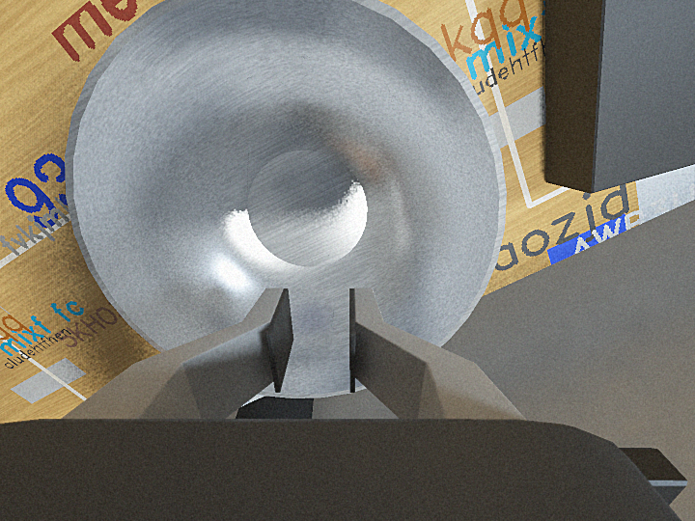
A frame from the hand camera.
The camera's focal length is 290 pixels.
which is nearer, the surface at (691,168) or the surface at (618,103)
Return JSON.
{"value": "surface at (618,103)"}
which is nearer, the surface at (506,142) or the box at (618,91)
Return JSON.
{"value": "box at (618,91)"}
which is nearer, the bowl at (284,176) or the surface at (396,26)
Return JSON.
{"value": "surface at (396,26)"}
is the surface at (341,388) further away than 69 millimetres from cam
Return JSON.
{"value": true}
The surface at (231,158) is how far from the camera? Give it in millimetres. Roughly is fine. Return JSON.
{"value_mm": 165}
What is the depth value of the surface at (624,177)? Give it in millimetres. Roughly is fine. Return JSON.
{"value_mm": 148}
Find the real distance, not the image one, between the bowl at (284,176) and the box at (618,91). Give it in millimetres. Roughly is fine. Return JSON.
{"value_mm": 169}
Roughly how far is the surface at (231,158) from the surface at (396,26) in the actual scene? Give it in millimetres. Roughly is fine. Return JSON.
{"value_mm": 108}
